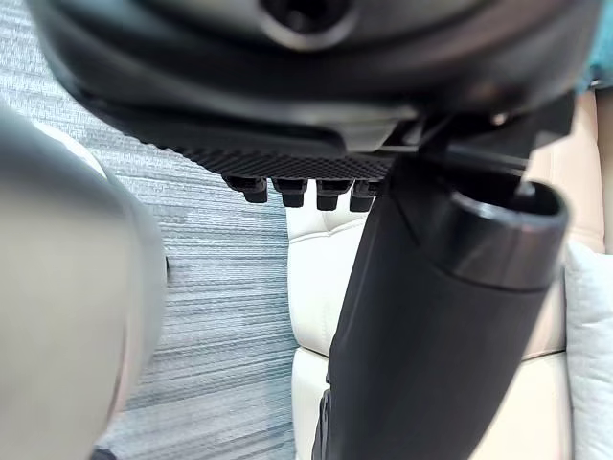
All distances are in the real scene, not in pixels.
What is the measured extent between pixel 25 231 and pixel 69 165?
5.9 cm

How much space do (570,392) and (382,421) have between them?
637 millimetres

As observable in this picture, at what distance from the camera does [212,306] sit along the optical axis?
62.1 centimetres

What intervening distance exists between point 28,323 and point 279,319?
1.893 feet

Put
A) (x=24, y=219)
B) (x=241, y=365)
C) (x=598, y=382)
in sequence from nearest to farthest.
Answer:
(x=24, y=219) → (x=598, y=382) → (x=241, y=365)

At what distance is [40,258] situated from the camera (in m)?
0.138

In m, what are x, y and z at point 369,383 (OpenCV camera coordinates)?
(0.011, 0.029, 0.061)

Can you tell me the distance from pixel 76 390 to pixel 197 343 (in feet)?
1.552

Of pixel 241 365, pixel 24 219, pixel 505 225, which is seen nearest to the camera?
pixel 505 225

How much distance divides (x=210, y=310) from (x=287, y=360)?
0.733 ft

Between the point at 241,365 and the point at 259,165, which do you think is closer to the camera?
the point at 259,165

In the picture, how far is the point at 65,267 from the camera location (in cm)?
15.1

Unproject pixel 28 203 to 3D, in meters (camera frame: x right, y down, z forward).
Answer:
(-0.137, -0.020, 0.134)

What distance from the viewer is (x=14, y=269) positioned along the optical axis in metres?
0.126

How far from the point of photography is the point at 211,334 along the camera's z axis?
618 millimetres

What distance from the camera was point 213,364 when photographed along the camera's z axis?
61.7 cm

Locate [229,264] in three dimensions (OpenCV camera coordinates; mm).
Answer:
(-197, 42, 638)

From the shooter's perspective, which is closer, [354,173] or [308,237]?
[354,173]

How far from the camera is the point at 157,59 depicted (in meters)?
0.040

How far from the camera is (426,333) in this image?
51 millimetres

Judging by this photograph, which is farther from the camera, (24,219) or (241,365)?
(241,365)

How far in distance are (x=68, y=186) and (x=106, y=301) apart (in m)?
0.071

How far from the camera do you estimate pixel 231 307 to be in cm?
63.9
